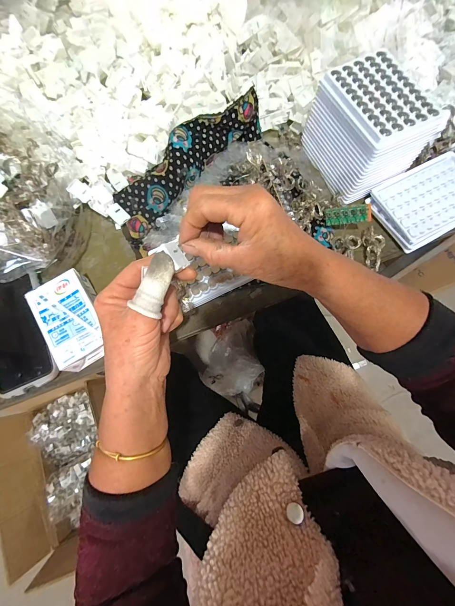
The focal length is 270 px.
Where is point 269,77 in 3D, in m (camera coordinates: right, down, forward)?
(0.066, -0.354, 0.430)

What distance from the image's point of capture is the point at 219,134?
38.8 cm

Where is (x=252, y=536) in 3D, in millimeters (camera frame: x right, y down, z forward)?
(22, 202, 236)

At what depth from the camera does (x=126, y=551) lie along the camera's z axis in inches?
9.42

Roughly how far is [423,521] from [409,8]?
0.66 meters

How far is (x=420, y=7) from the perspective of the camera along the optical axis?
42.7cm

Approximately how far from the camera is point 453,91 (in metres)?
0.42

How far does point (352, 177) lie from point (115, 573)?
19.23 inches

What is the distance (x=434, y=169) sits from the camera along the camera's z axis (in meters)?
0.38

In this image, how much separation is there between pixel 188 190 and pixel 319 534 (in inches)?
16.46

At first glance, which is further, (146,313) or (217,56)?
(217,56)

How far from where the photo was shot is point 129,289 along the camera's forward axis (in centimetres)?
24.9

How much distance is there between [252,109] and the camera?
1.231 ft

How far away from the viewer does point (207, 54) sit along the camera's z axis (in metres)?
0.46

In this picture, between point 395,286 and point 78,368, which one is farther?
point 78,368

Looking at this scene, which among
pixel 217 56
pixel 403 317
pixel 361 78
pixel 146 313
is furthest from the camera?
pixel 217 56

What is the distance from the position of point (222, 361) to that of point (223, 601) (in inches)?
27.94

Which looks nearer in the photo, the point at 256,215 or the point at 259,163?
the point at 256,215

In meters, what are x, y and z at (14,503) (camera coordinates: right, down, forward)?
(-0.530, 0.498, 0.680)

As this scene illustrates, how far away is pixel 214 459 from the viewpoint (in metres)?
0.43

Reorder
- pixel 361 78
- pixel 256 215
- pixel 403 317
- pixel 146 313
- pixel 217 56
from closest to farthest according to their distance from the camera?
pixel 256 215 → pixel 146 313 → pixel 403 317 → pixel 361 78 → pixel 217 56

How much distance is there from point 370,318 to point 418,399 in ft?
0.47

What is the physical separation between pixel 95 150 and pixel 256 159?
0.23 meters
